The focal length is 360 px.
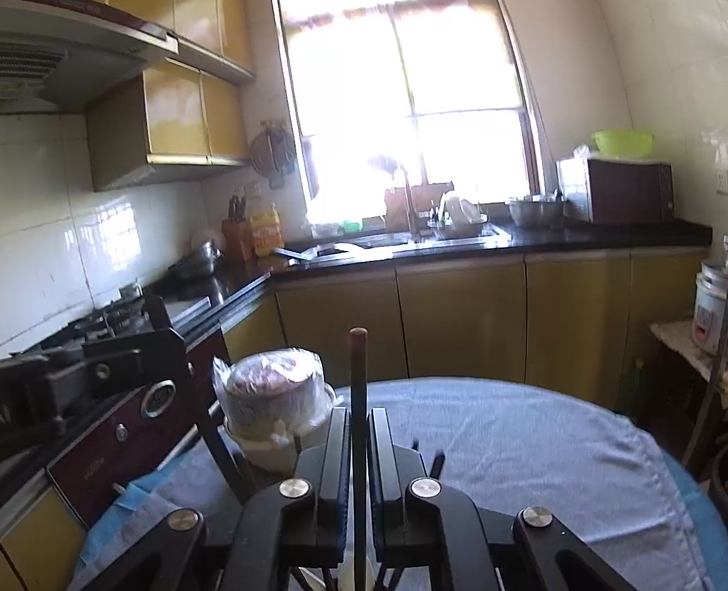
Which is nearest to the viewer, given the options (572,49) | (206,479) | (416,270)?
(206,479)

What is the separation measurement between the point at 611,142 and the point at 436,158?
33.04 inches

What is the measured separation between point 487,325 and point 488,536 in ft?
3.811

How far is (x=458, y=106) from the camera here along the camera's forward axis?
1.540 m

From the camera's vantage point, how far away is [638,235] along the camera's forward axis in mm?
1025

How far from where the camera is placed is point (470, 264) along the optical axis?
3.663ft

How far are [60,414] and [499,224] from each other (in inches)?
63.78

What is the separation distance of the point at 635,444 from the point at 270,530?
22.67 inches

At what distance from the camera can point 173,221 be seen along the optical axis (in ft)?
4.929

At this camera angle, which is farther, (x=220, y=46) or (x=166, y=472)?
(x=220, y=46)

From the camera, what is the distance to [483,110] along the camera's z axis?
5.007ft

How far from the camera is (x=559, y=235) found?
3.696ft

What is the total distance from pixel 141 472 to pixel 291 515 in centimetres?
67.3

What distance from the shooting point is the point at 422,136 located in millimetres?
1619

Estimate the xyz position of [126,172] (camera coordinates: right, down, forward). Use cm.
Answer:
(-80.7, -44.0, 99.1)

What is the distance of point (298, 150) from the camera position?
1.659 meters

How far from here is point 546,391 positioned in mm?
595

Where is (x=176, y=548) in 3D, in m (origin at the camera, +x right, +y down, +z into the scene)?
(-0.039, 0.052, 0.053)

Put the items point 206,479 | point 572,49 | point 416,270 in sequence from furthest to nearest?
point 572,49 → point 416,270 → point 206,479

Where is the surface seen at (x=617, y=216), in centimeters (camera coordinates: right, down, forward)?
(98.4, -32.9, 112.7)

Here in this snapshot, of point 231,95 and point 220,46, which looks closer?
point 220,46

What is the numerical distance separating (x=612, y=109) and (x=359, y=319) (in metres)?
1.626
